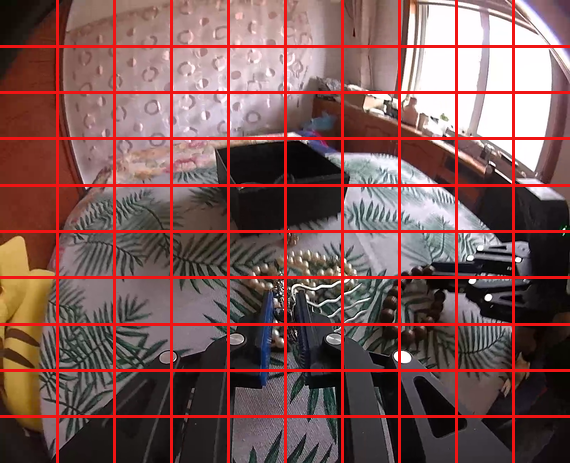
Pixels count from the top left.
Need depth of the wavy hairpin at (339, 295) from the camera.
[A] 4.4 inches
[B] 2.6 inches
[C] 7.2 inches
[C] 7.2 inches
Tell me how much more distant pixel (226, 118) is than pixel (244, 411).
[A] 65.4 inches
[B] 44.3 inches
[A] 65.4 inches
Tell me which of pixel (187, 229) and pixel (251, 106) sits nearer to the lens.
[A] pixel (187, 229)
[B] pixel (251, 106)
[A] pixel (187, 229)
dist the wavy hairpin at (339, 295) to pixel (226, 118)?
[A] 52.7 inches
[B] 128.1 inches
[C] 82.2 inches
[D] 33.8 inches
[C] 82.2 inches
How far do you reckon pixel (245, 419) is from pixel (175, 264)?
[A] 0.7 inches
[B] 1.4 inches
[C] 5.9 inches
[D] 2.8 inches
[C] 5.9 inches
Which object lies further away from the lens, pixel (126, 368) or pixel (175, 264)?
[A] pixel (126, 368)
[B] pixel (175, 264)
[B] pixel (175, 264)
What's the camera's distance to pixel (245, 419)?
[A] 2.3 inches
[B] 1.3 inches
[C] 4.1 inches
[C] 4.1 inches
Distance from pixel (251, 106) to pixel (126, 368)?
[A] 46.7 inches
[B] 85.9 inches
[B] 85.9 inches
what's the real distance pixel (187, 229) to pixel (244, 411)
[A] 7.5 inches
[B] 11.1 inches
[A] 7.5 inches
